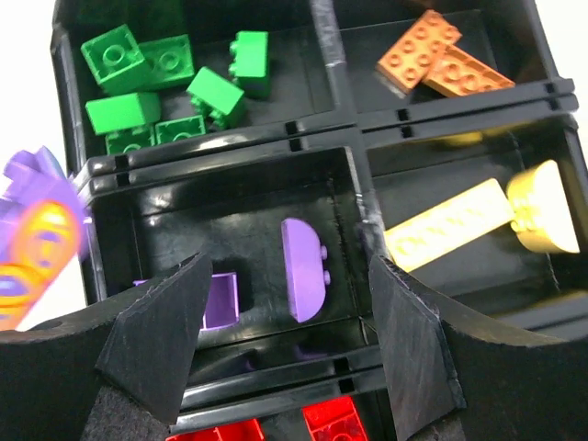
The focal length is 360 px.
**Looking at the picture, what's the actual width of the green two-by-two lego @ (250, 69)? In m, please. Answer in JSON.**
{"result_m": 0.026}

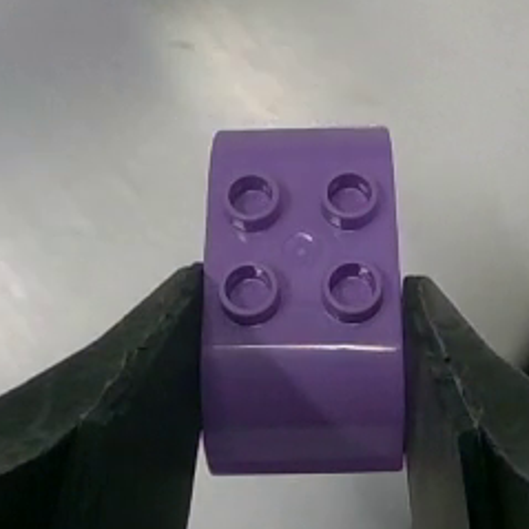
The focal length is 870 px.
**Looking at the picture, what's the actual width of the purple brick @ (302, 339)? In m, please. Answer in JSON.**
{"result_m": 0.029}

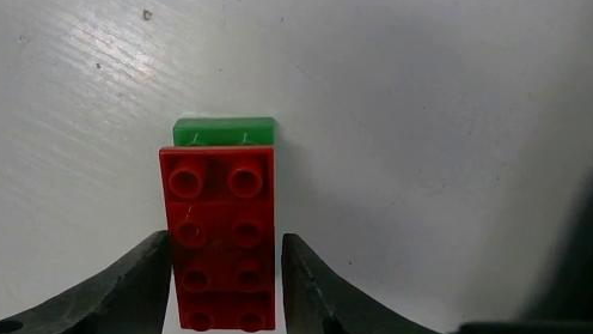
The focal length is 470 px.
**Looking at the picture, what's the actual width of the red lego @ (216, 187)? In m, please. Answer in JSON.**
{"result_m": 0.031}

